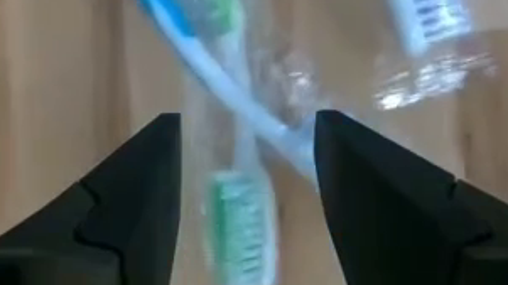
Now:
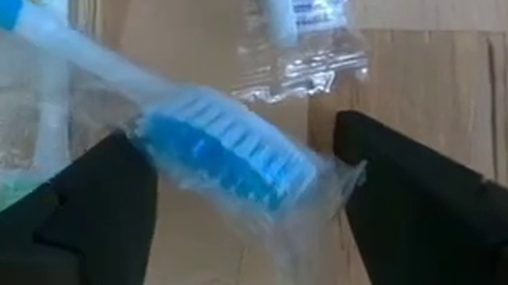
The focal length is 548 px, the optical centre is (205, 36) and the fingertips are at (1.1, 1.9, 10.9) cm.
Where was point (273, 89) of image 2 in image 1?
[412, 90]
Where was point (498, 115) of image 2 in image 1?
out of view
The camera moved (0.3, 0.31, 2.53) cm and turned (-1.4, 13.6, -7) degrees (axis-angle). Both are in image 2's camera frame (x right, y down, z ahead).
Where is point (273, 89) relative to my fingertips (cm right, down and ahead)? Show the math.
Same point in image 1: (412, 90)
Lens distortion: small
Without the rotation = (412, 90) rotated by (1.4, -13.6, 7) degrees = (266, 90)
Shift in x = 266 - 273 = -7 px, too small to triangulate
Depth by eye ≈ 10.8 cm
Right of the camera = (x - centre x) · depth / focal length = (273 - 205) · 10.8 / 548 = 1.3 cm
Down from the camera = (y - centre y) · depth / focal length = (89 - 36) · 10.8 / 548 = 1.0 cm
From the fingertips = (right, down, depth) - fingertips = (1.3, 1.0, 10.8) - (1.1, 1.9, 10.9) = (0.2, -0.9, -0.1) cm
Would closing now pinch that exact spot? yes
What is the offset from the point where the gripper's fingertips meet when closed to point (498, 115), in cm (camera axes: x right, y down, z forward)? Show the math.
Same point in image 1: out of view, so can't triangulate
Depth by eye ≈ 10.0 cm
Right of the camera = (x - centre x) · depth / focal length = (498 - 205) · 10.0 / 548 = 5.3 cm
Down from the camera = (y - centre y) · depth / focal length = (115 - 36) · 10.0 / 548 = 1.4 cm
From the fingertips = (right, down, depth) - fingertips = (5.3, 1.4, 10.0) - (1.1, 1.9, 10.9) = (4.2, -0.5, -0.9) cm
Would closing now pinch that exact spot? maybe
